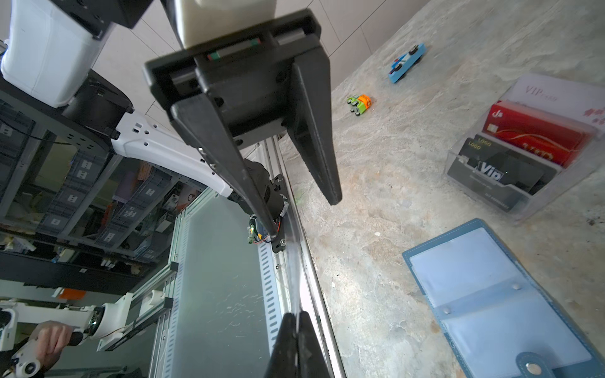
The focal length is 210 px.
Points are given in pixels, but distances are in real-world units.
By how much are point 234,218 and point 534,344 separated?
601 mm

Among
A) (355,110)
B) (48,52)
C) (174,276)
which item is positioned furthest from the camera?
(174,276)

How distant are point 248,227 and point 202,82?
1.575 feet

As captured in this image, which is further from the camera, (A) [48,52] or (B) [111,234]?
(B) [111,234]

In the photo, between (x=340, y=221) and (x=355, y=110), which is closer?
(x=340, y=221)

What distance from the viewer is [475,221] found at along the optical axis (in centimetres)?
27.6

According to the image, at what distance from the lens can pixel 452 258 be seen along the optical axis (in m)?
0.272

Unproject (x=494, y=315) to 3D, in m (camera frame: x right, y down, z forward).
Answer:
(0.220, 0.112, 0.229)

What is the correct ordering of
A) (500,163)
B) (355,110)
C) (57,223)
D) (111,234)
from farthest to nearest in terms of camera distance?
(111,234), (57,223), (355,110), (500,163)

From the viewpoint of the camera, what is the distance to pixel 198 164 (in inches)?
14.51

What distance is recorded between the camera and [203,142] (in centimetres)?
10.5

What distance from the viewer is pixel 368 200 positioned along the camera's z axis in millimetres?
391

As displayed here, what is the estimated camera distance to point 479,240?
263mm

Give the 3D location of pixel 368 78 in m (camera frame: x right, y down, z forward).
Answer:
(0.190, -0.288, 0.522)

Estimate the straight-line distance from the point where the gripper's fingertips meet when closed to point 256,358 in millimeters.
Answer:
384

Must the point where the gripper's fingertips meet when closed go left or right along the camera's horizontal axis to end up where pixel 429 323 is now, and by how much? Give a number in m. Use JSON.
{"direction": "right", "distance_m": 0.176}

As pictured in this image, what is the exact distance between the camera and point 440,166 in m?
0.336

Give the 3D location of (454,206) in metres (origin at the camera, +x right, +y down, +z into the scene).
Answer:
(0.232, 0.003, 0.302)

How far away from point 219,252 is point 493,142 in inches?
24.08

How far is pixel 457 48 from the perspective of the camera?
0.401m

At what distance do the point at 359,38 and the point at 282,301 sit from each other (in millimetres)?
657

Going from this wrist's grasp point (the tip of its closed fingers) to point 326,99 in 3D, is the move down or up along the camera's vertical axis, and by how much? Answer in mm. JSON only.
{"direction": "up", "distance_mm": 105}

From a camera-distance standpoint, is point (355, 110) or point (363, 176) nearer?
point (363, 176)

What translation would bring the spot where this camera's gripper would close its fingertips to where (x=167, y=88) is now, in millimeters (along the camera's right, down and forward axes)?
(-65, -108, 19)

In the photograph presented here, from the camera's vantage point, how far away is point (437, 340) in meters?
0.257

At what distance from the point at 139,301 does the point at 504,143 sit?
1086 millimetres

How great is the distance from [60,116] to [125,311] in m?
0.788
